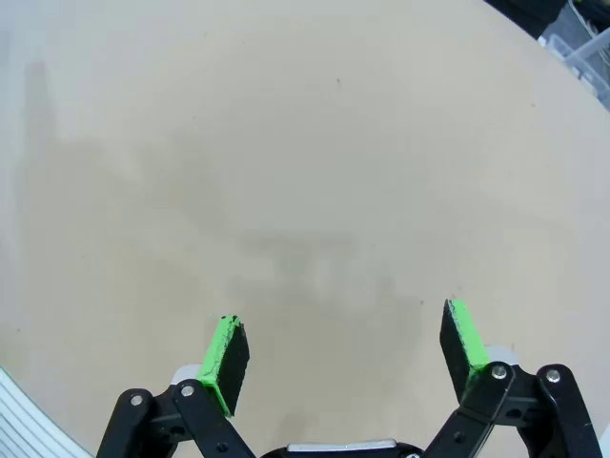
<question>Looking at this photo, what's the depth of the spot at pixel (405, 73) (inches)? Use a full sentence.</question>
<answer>In camera coordinates, the spot at pixel (405, 73) has a depth of 10.7 inches.</answer>
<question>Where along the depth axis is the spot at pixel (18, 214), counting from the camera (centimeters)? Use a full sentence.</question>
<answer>The spot at pixel (18, 214) has a depth from the camera of 26.2 centimeters.</answer>
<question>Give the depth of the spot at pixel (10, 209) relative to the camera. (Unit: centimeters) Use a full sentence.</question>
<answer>The z-distance from the camera to the spot at pixel (10, 209) is 26.2 centimeters.</answer>
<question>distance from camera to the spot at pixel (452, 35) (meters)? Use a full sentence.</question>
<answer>The distance between the lens and the spot at pixel (452, 35) is 0.277 meters.</answer>
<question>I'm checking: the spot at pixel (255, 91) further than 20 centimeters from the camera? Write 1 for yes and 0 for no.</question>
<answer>1</answer>
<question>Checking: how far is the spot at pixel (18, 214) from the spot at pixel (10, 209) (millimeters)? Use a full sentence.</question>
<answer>Measured point to point, the spot at pixel (18, 214) and the spot at pixel (10, 209) are 15 millimeters apart.</answer>
